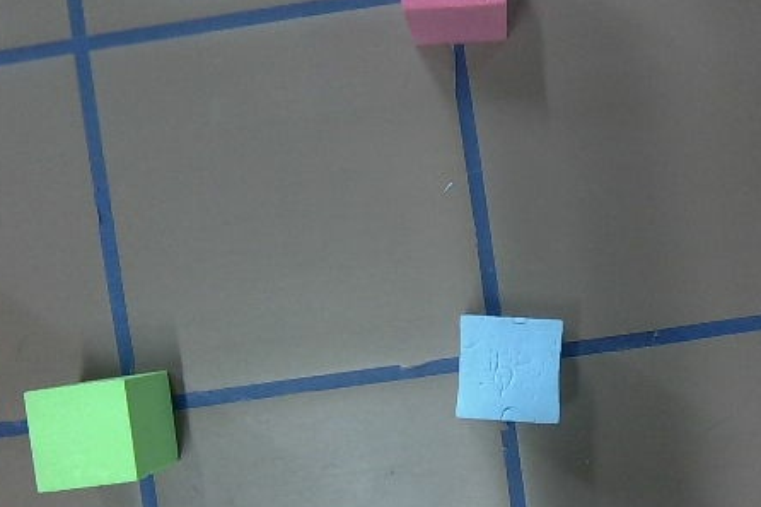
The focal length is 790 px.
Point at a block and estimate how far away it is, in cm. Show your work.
Position in the image: (103, 432)
Edges: (94, 380), (110, 483)
Size in pixels = √((110 − 94)² + (483 − 380)²) = 104 px
Actual size ≈ 6.0 cm
Depth = focal length × actual size ÷ size in pixels = 790 × 6.0 ÷ 104 = 45.6 cm
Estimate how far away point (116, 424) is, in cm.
45.4
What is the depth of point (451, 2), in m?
0.436
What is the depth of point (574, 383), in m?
0.501
